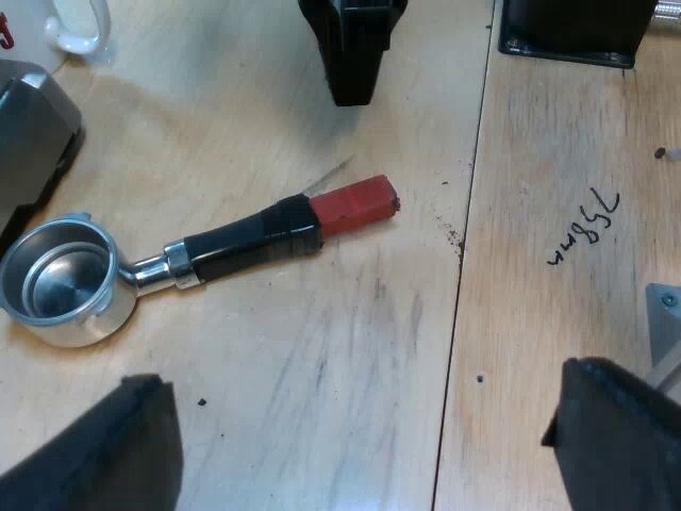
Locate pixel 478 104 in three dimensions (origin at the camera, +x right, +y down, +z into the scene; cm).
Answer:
(8.7, -11.2, 43.5)

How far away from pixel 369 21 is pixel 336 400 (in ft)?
0.582

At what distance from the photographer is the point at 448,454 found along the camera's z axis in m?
0.307

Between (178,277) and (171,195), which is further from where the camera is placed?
(171,195)

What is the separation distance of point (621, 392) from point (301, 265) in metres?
0.276

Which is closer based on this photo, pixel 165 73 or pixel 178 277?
pixel 178 277

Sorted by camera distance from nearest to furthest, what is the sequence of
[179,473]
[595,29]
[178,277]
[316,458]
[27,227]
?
[179,473]
[316,458]
[178,277]
[27,227]
[595,29]

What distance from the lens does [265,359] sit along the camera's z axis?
1.100 ft

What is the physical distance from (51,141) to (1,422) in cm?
16.2

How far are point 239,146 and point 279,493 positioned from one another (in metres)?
0.221

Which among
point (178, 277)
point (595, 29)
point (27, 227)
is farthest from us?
point (595, 29)

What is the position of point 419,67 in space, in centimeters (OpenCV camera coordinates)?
(5.0, -14.4, 45.6)

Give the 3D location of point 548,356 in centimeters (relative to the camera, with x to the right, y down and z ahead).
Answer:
(10.3, 4.3, 33.4)

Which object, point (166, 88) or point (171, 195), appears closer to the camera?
point (171, 195)

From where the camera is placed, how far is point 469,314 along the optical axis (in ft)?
1.141

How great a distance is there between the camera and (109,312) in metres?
0.320

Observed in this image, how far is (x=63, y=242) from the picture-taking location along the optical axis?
33.8 cm

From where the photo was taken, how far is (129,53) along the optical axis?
0.465m

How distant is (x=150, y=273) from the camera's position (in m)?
0.342

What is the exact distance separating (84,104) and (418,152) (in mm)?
226

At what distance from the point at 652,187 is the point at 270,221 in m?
0.232

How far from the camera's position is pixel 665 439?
87 mm

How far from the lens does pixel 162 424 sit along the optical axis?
0.111 m
